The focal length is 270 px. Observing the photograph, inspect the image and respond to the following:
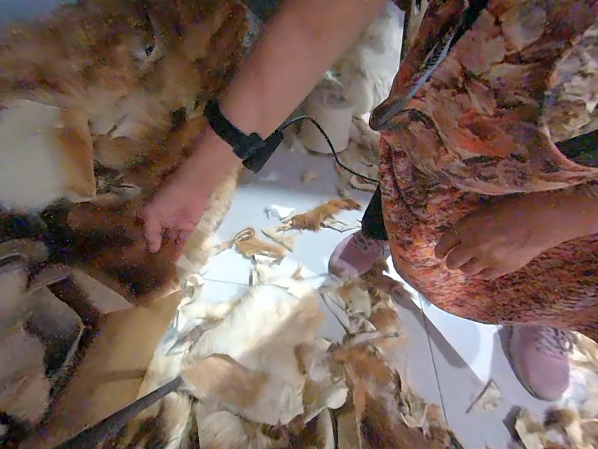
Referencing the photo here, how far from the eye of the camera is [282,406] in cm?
36.0

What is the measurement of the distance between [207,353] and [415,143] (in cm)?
41.3

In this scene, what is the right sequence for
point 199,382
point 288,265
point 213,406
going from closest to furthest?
point 213,406, point 199,382, point 288,265

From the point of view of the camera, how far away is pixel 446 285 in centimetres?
48.5

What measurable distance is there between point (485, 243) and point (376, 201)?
291 millimetres

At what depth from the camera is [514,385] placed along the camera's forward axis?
1.662 feet

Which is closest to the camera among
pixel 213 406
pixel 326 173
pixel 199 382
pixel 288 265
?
pixel 213 406

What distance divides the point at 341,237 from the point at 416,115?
506 millimetres

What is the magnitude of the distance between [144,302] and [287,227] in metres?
0.43

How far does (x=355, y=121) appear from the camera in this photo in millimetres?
1052

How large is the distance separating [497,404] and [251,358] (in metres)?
0.45

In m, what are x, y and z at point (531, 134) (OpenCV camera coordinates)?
(0.141, -0.054, 0.162)

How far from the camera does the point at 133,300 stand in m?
0.33

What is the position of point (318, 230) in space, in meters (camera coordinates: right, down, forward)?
(0.055, 0.016, 0.735)

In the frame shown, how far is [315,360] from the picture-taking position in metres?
0.39

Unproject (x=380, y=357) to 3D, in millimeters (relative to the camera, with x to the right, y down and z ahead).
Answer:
(145, 236, 473)

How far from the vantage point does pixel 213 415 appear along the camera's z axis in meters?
0.32

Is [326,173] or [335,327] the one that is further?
[326,173]

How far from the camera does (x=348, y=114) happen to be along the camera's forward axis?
1044mm

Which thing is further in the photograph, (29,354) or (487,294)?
(487,294)

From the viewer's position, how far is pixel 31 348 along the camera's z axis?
0.860 ft

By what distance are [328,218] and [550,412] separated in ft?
1.89

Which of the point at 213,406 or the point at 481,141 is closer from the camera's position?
the point at 481,141
